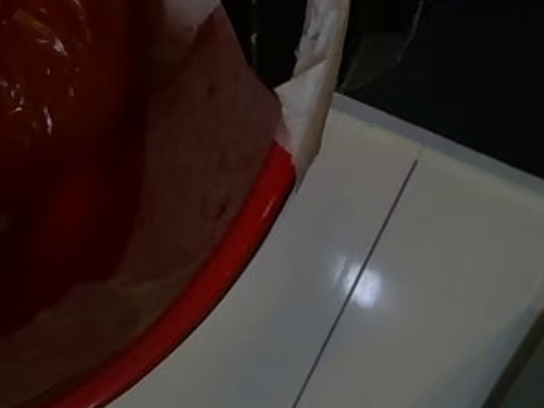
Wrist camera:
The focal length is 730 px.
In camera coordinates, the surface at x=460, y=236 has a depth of 31.4 inches.
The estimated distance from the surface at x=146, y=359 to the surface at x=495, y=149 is 26.9 inches.
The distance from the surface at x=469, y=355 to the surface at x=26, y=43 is 29.4 inches.
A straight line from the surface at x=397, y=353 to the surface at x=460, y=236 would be 6.2 inches long.
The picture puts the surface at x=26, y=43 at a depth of 7.8 inches.
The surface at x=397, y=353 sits 33.4 inches from the camera.
